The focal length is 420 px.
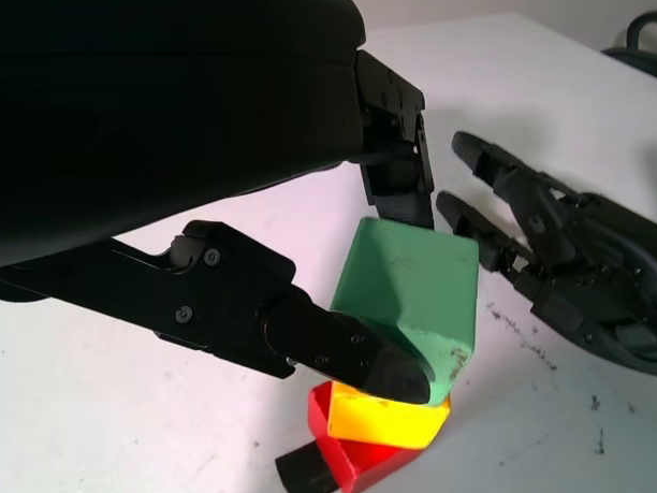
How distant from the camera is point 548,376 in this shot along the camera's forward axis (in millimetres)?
279

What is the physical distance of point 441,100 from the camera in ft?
1.62

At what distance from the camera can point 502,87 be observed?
20.84 inches

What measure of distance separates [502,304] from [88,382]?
0.945 ft

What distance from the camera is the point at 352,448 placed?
19.6 centimetres

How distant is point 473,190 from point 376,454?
0.28 metres

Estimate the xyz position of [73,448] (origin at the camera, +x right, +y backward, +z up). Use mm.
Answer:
(-145, -237, -115)

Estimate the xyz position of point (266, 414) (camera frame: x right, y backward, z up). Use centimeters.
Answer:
(-3.7, -25.4, -10.1)

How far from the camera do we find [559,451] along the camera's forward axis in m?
0.25

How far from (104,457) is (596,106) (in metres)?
0.61

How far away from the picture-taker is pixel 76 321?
0.29 m

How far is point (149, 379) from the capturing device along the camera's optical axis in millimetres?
264

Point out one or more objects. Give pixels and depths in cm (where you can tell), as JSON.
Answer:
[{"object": "red block", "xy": [352, 466], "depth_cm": 19.2}, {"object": "green block", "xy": [417, 291]}, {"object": "yellow block", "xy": [395, 414]}]

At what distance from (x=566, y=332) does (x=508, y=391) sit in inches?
2.60

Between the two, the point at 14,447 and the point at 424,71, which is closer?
the point at 14,447

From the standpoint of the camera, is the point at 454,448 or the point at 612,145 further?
the point at 612,145

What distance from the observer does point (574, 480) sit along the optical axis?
0.24 meters
